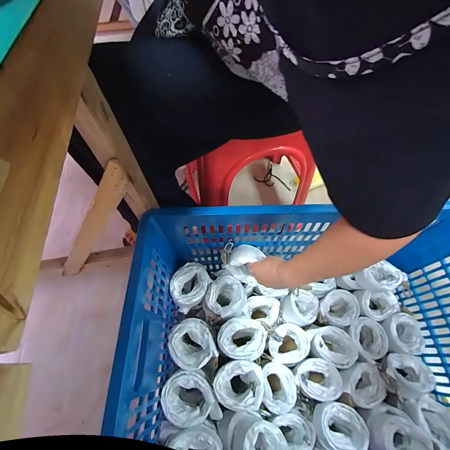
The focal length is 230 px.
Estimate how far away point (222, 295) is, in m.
0.554
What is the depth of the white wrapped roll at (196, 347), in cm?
53.3
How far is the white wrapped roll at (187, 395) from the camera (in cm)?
50.7
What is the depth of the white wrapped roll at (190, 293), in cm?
60.0
